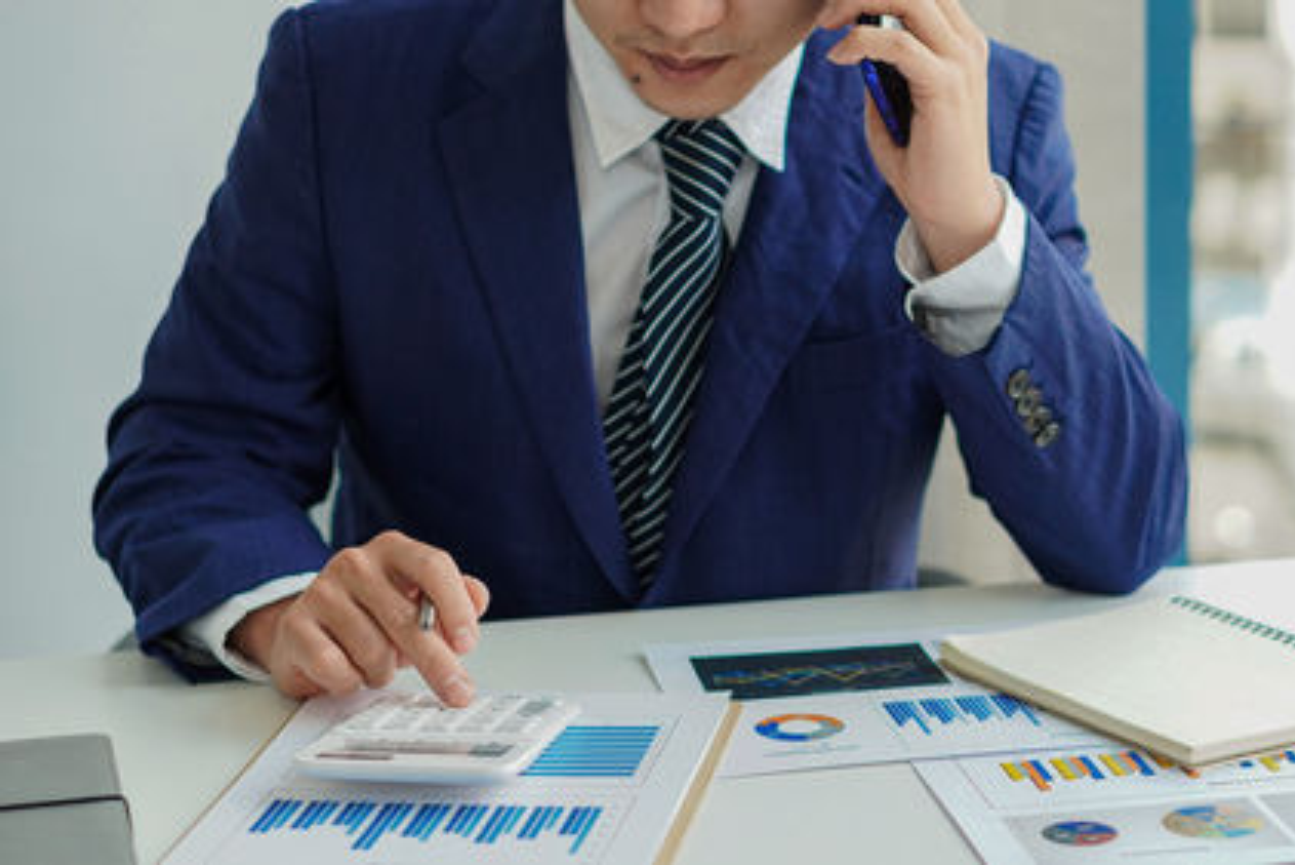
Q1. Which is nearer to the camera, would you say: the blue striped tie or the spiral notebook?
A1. the spiral notebook

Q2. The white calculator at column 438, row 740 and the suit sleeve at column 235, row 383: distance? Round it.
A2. approx. 0.4 m

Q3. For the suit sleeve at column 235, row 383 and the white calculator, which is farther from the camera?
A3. the suit sleeve

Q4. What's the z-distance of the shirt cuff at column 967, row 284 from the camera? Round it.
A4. approx. 1.4 m

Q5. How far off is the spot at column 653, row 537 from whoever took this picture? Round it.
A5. approx. 1.6 m

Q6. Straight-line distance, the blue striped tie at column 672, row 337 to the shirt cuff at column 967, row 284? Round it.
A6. approx. 0.2 m

